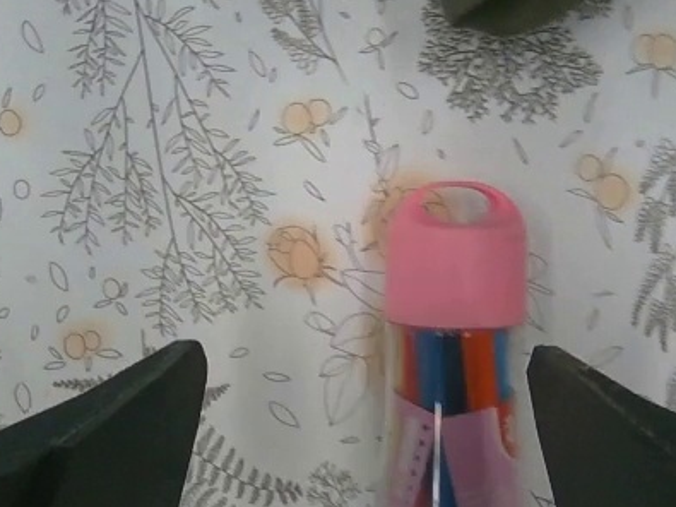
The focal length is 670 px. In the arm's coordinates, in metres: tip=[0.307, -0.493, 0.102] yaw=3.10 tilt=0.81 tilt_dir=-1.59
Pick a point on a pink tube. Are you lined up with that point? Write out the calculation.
Pink tube: pixel (454, 408)
Spot straight below the gripper: (373, 314)
Gap right in the image ≈ 0.024 m
Gap up in the image ≈ -0.022 m
Image right, in the arm's axes = (cos(yaw), sin(yaw)) = (cos(3.10), sin(3.10)) = (-0.999, 0.042)
Image up, in the arm's axes = (-sin(yaw), cos(yaw)) = (-0.042, -0.999)
Move = gap right × image right + gap up × image up = 0.024 × (-0.999, 0.042) + (-0.022) × (-0.042, -0.999) = (-0.023, 0.023) m
New position = tip + move = (0.307, -0.493) + (-0.023, 0.023) = (0.284, -0.470) m
Length of the move = √((-0.023)² + 0.023²) = 0.033 m
Lined up (within 0.02 m)? 0.033 ≥ 0.02, so no
